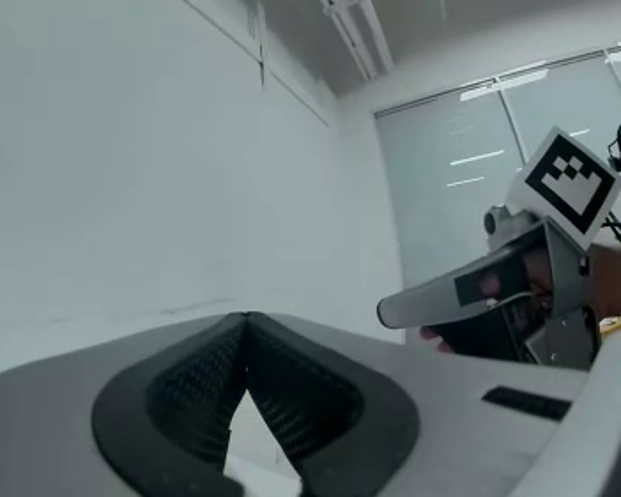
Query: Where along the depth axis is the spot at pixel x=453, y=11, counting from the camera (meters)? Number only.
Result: 1.762
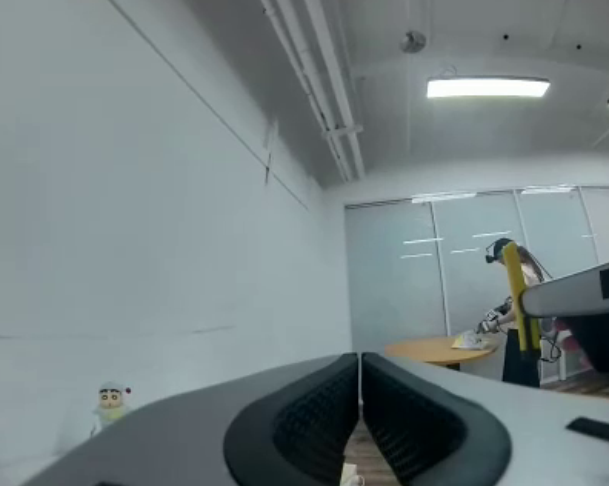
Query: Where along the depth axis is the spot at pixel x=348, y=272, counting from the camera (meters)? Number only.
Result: 2.547
